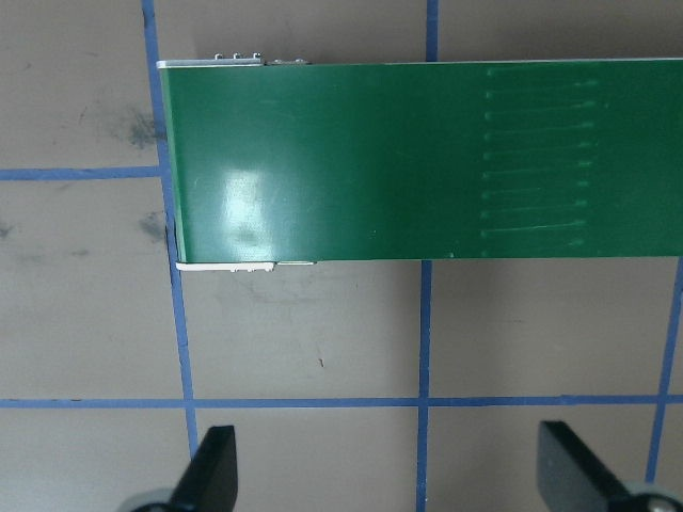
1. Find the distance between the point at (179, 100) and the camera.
Close to 14.6 in.
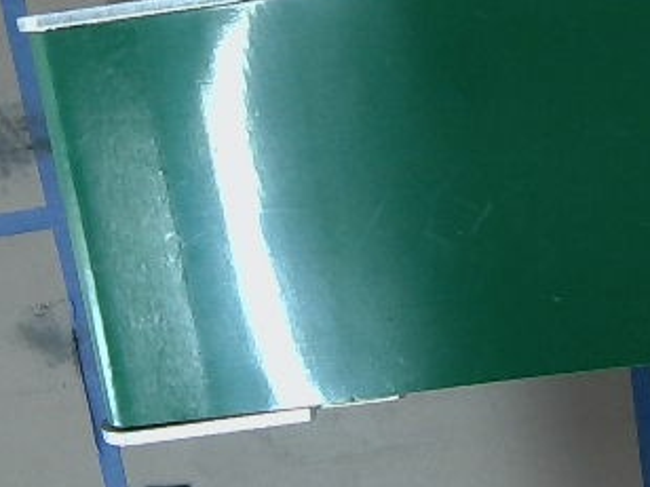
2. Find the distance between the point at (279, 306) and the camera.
Close to 14.2 in.
